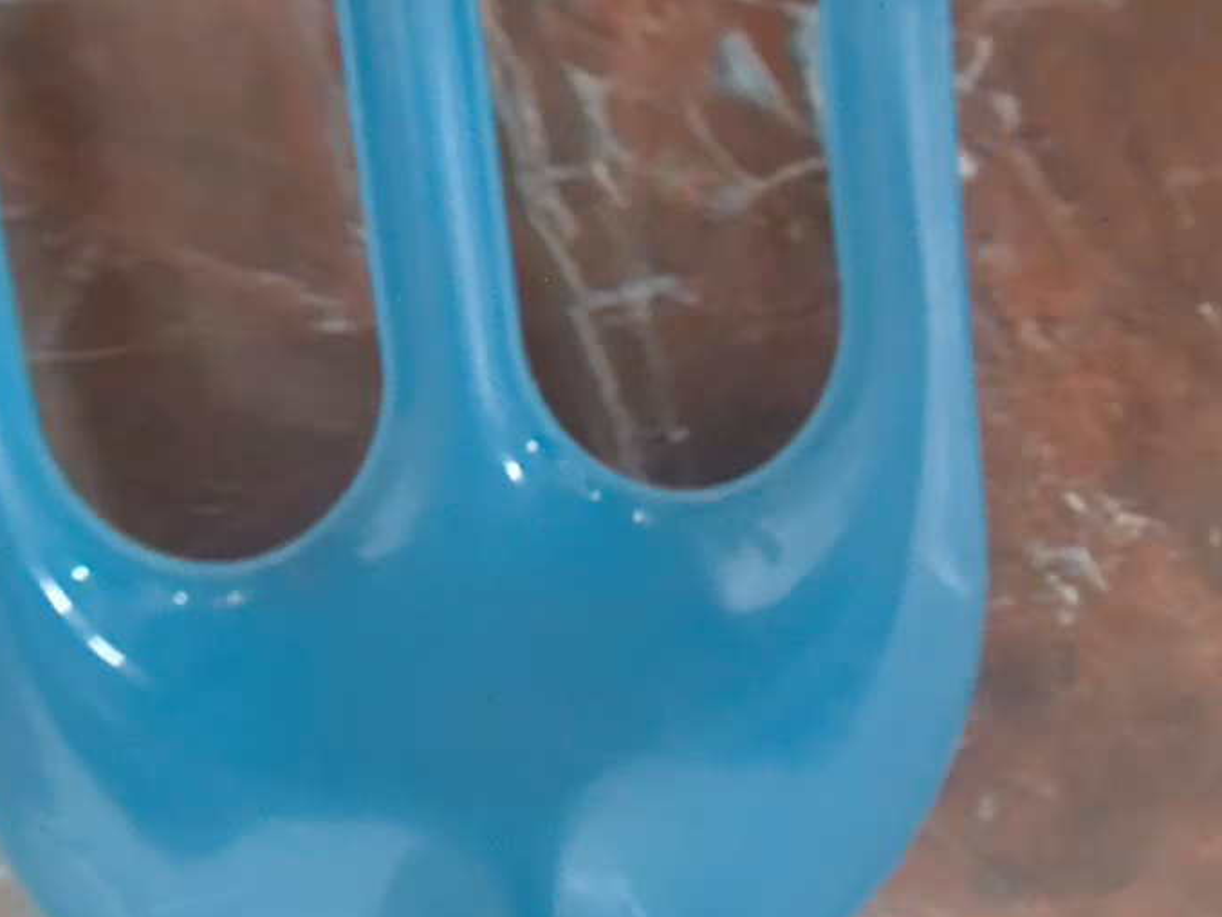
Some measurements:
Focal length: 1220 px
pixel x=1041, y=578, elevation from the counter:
0.0cm.
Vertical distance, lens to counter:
9.2cm.
